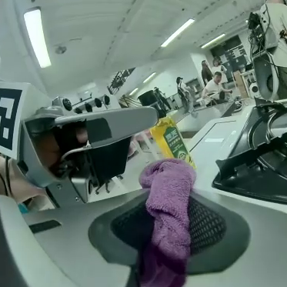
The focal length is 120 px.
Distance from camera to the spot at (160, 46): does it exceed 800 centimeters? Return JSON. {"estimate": false}
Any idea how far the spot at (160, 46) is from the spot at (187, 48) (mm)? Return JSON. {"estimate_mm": 1275}
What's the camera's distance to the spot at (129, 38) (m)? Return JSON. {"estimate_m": 2.516}
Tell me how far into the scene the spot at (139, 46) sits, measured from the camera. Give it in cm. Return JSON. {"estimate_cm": 311.4}
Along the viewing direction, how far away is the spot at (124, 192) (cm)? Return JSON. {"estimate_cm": 177.6}
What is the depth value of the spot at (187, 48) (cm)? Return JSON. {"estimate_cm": 370.0}
